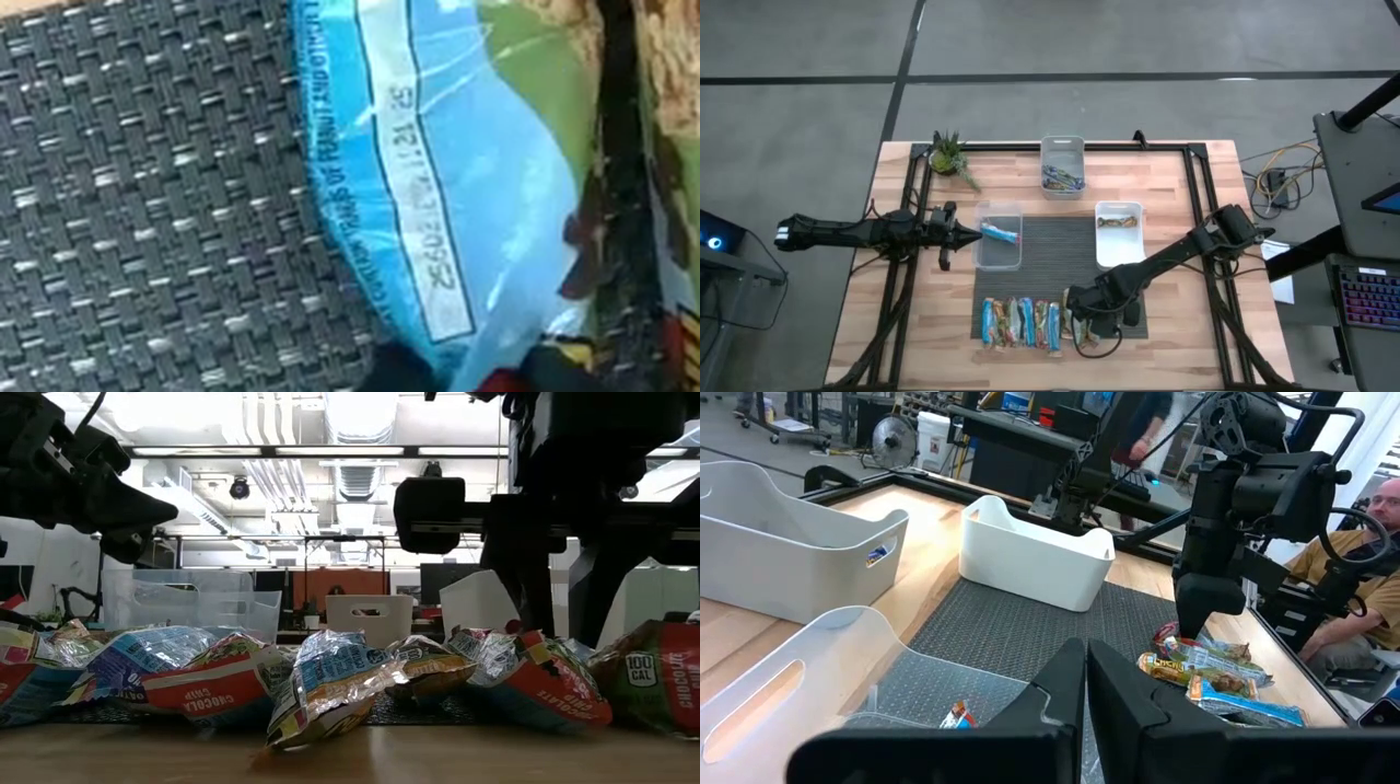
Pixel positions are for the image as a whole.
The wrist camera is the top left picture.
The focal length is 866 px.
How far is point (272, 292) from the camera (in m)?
0.12
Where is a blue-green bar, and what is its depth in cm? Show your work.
Position in the image: (455, 67)
Endpoints: (330, 230), (578, 230)
Apparent size = 578 - 330 = 248 px
Real size ≈ 2.8 cm
Depth = focal length · real size / apparent size = 866 · 2.8 / 248 = 9.8 cm
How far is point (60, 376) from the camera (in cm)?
11.4
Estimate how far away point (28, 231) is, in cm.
11.1
